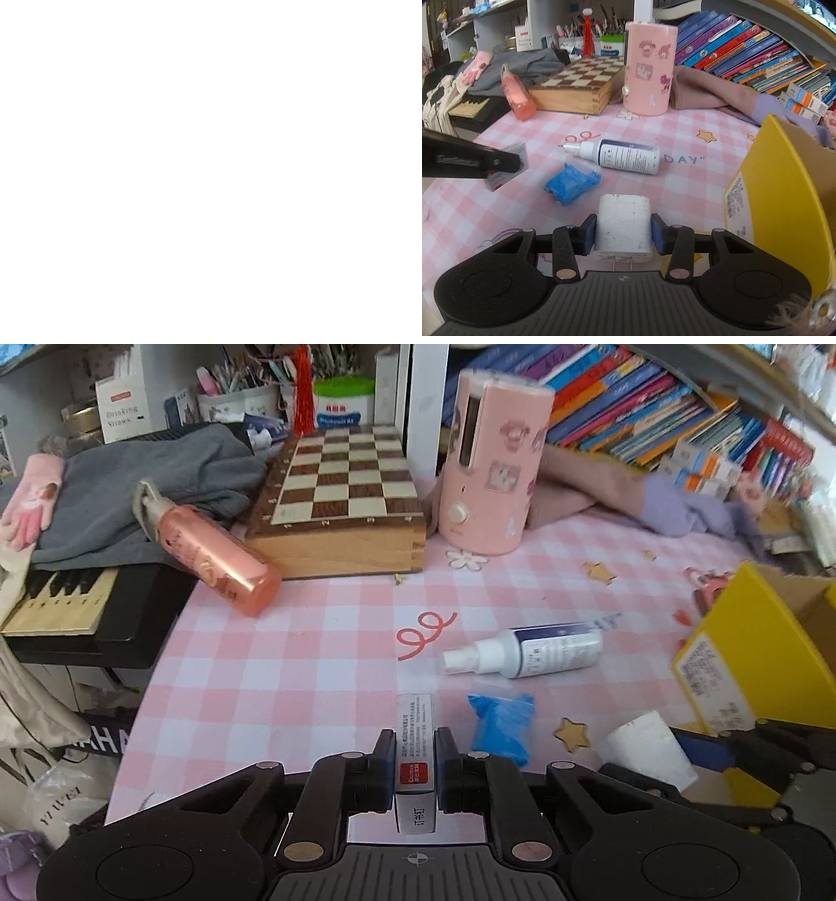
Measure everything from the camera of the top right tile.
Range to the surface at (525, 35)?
533 millimetres.
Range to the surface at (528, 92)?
311 millimetres.
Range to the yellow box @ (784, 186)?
97 millimetres.
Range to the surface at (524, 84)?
336 millimetres.
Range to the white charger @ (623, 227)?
122 millimetres.
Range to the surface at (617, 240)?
116 millimetres.
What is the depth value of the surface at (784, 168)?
100 millimetres.
